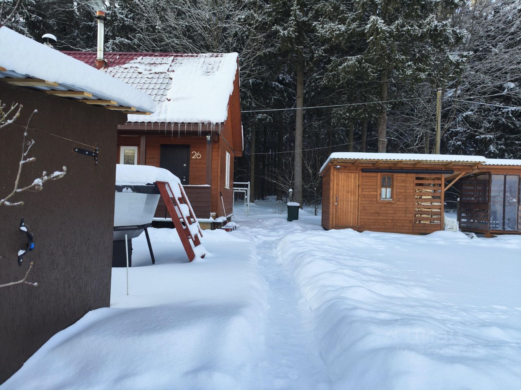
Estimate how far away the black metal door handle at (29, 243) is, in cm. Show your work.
Edges: (23, 218), (20, 265)
Physical size ≈ 33.2 cm
Apparent size = √((23 - 20)² + (265 - 218)²) = 47 px
Focal length ≈ 350 px
Depth = focal length × physical size / apparent size = 350 × 33.2 / 47 = 247.2 cm
